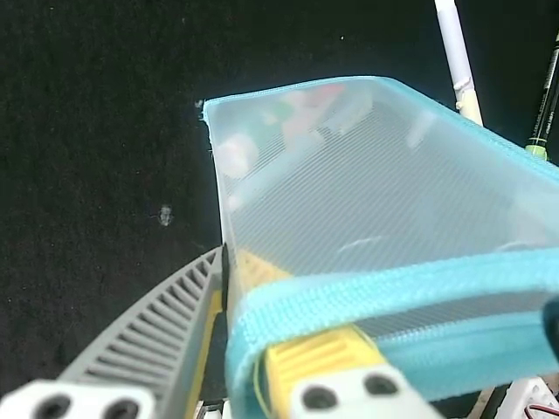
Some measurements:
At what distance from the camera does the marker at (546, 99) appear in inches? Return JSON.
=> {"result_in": 11.2}
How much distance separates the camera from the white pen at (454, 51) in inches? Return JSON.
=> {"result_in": 11.0}
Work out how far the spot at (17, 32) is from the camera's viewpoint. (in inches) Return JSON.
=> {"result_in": 10.8}
